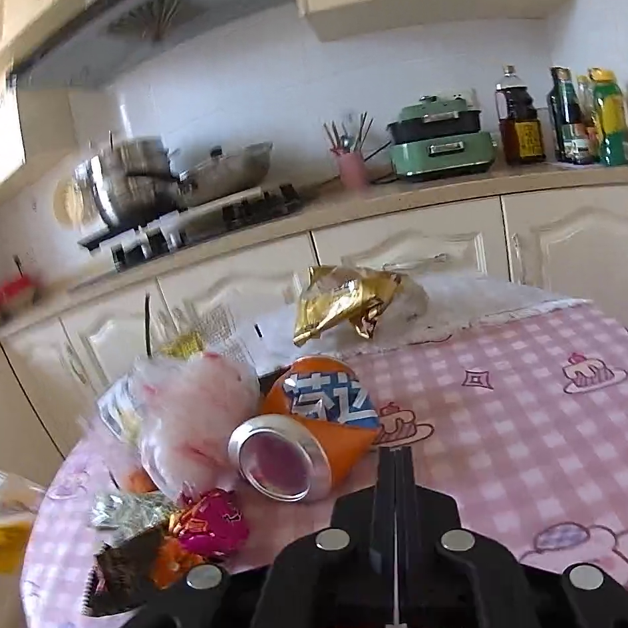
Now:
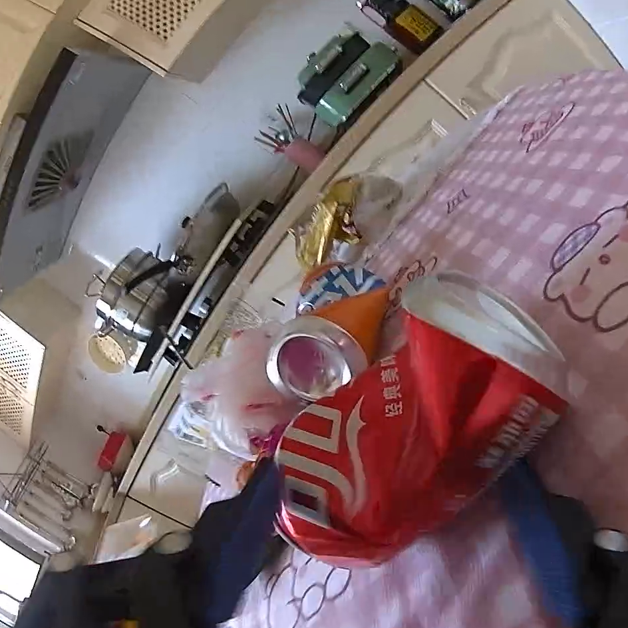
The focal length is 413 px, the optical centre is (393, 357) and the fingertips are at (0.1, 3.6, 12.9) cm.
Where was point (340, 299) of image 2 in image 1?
[331, 412]
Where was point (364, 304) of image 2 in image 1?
[351, 438]
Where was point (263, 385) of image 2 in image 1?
[215, 439]
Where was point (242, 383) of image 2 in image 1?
[194, 418]
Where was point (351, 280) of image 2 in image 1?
[350, 398]
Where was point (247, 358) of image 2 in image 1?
[209, 394]
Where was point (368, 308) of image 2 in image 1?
[353, 444]
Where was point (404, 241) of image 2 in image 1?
[405, 372]
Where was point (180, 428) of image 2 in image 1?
[107, 403]
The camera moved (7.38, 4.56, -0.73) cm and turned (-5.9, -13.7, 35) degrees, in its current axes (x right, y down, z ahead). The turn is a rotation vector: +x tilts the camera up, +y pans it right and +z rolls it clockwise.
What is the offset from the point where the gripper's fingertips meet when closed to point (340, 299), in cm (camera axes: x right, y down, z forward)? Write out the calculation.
In image 1: (331, 412)
Lens distortion: small
Without the rotation = (331, 412) rotated by (5.9, 13.7, -35) degrees = (454, 368)
Shift in x = 454 - 340 = 114 px
Pixels from centre = 454 - 393 = 61 px
Depth = (focal length · move right - pixels from centre · move ahead) / shift = (413 · 7.38 - 61 · (-0.73)) / 114 = (3047.94 - (-44.53)) / 114 = 3092.47 / 114 = 27.1 cm
Right of the camera = (x - centre x) · depth / focal length = (340 - 393) · 27.1 / 413 = -3.5 cm
Down from the camera = (y - centre y) · depth / focal length = (299 - 357) · 27.1 / 413 = -3.8 cm
From the fingertips = (right, down, depth) - fingertips = (-3.5, -3.8, 27.1) - (0.1, 3.6, 12.9) = (-3.6, -7.4, 14.2) cm
Would the fingertips close on that exact spot? no
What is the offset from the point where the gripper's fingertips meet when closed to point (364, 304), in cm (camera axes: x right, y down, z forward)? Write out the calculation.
In image 1: (351, 438)
Lens distortion: small
Without the rotation = (351, 438) rotated by (5.9, 13.7, -35) degrees = (486, 378)
Shift in x = 486 - 364 = 122 px
Pixels from centre = 486 - 393 = 93 px
Depth = (focal length · move right - pixels from centre · move ahead) / shift = (413 · 7.38 - 93 · (-0.73)) / 122 = (3047.94 - (-67.89)) / 122 = 3115.83 / 122 = 25.5 cm
Right of the camera = (x - centre x) · depth / focal length = (364 - 393) · 25.5 / 413 = -1.8 cm
Down from the camera = (y - centre y) · depth / focal length = (304 - 357) · 25.5 / 413 = -3.3 cm
From the fingertips = (right, down, depth) - fingertips = (-1.8, -3.3, 25.5) - (0.1, 3.6, 12.9) = (-1.9, -6.9, 12.6) cm
Would the fingertips close on that exact spot? no
